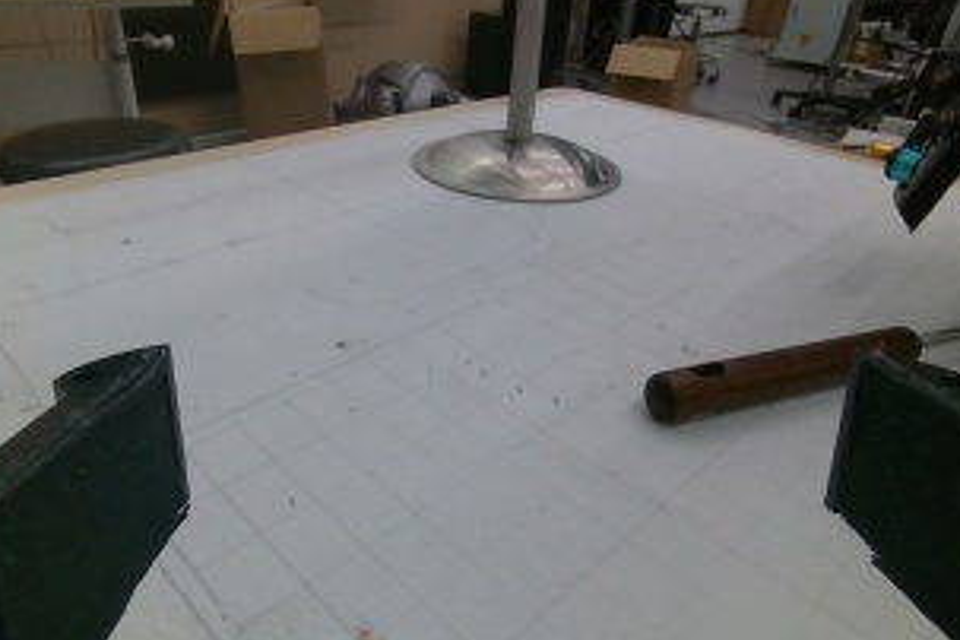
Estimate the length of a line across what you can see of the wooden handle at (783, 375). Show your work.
Physical span ~ 2.0 cm
Endpoints: (778, 349), (788, 399)
Span in pixels = sqrt((788 - 778)**2 + (399 - 349)**2) = 51 px
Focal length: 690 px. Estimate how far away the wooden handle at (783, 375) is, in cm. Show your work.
Depth = focal length * physical span / span in pixels = 690 * 2.0 / 51 = 27.1 cm
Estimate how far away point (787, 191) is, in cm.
49.8
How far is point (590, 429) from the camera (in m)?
0.247
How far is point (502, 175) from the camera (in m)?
0.466
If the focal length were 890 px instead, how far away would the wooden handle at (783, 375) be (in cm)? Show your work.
Depth = focal length * physical span / span in pixels = 890 * 2.0 / 51 = 34.9 cm
